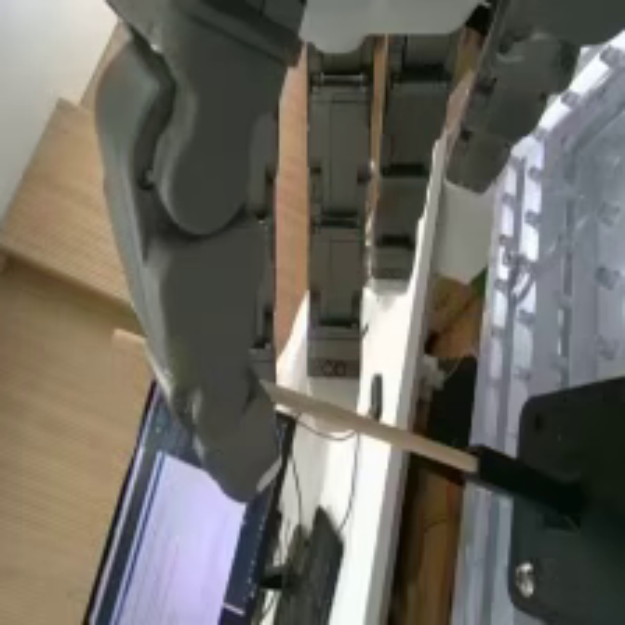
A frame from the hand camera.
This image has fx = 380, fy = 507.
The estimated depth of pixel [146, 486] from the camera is 0.81 metres.
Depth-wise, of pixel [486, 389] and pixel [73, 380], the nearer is pixel [486, 389].
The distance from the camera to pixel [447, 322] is 2.01 metres.
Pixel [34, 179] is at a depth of 2.36 metres.
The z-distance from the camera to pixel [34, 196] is 2.33 metres.
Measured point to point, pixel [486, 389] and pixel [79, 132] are 2.96 metres apart.
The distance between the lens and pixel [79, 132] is 2.50 metres.
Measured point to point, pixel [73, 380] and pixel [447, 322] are 2.25 metres apart.
